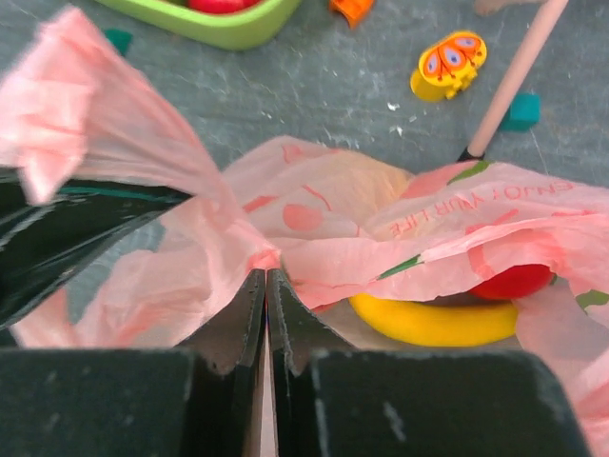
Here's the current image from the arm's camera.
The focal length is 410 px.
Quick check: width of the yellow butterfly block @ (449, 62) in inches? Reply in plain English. I'd say 1.9 in.
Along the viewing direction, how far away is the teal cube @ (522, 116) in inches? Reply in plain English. The camera is 14.0 in from the teal cube @ (522, 116).
